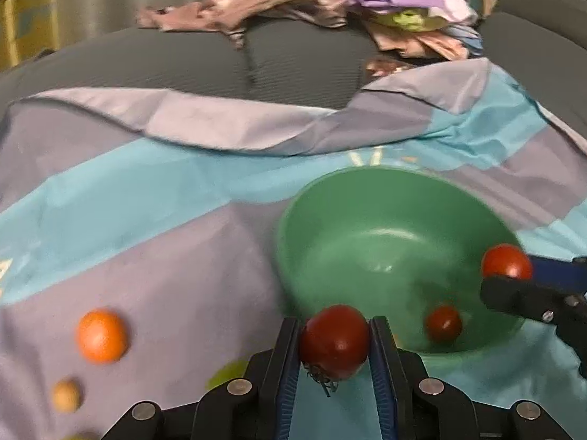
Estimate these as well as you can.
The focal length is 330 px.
please estimate depth for the green bowl
Answer in centimeters. Roughly is fine.
Answer: 31 cm
Any idea how wide the dark red tomato at (334,340) is in centimeters? Roughly is fine.
Answer: 3 cm
please estimate depth for the bright red tomato at (506,261)
Answer in centimeters. Roughly is fine.
Answer: 15 cm
What's the camera depth reading for the dark red tomato at (334,340) in centimeters? Roughly is fine.
Answer: 11 cm
what is distance of the small red tomato at (442,323) to the camera
Answer in centimeters. Roughly is fine.
Answer: 25 cm
